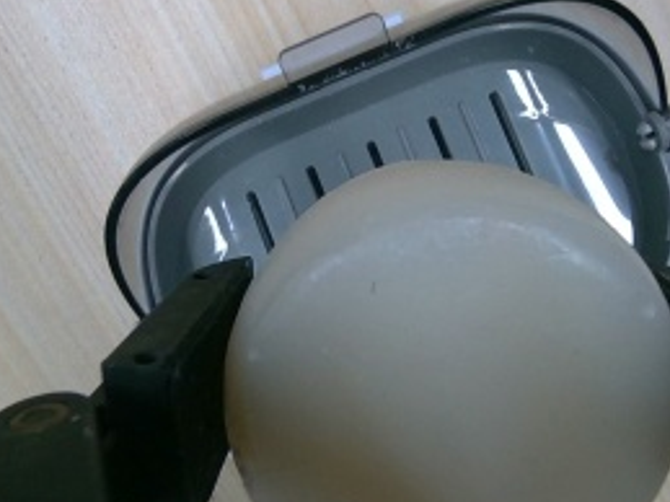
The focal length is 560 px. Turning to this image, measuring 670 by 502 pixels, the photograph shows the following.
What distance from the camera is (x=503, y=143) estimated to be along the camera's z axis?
160 mm

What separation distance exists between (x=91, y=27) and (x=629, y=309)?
16.0 centimetres

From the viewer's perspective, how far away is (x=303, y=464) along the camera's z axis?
0.077 meters

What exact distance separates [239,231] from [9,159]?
0.071m

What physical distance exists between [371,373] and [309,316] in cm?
1.1

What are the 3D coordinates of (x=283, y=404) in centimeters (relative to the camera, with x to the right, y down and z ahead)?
(-0.7, 2.1, 7.6)

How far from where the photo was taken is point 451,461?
7.3cm

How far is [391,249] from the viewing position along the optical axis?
69 millimetres

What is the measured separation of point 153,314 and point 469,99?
0.369 ft

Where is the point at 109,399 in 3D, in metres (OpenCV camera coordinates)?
(-0.026, 0.017, 0.068)

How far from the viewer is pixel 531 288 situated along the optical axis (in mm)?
68

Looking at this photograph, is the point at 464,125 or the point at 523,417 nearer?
the point at 523,417

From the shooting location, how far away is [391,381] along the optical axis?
0.236 ft

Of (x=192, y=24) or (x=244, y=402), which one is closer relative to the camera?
(x=244, y=402)

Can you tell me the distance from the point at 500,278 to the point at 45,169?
15.2 centimetres

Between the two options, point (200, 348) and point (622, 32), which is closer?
point (200, 348)

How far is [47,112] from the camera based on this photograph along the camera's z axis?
0.172 meters

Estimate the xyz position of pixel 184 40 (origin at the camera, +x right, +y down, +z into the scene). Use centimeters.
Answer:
(-4.2, -6.0, 16.6)

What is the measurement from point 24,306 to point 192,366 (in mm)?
136

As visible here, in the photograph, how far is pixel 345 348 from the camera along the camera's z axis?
0.236ft

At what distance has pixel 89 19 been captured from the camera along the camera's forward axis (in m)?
0.166
